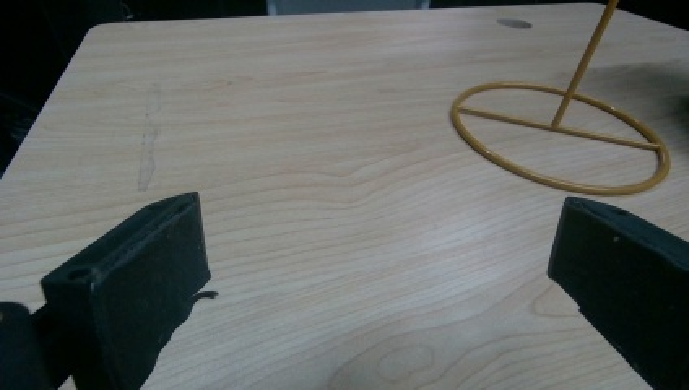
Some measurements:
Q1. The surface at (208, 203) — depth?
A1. 20.4 centimetres.

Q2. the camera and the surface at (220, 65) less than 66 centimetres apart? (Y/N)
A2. Y.

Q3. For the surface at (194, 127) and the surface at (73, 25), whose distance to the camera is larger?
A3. The surface at (73, 25).

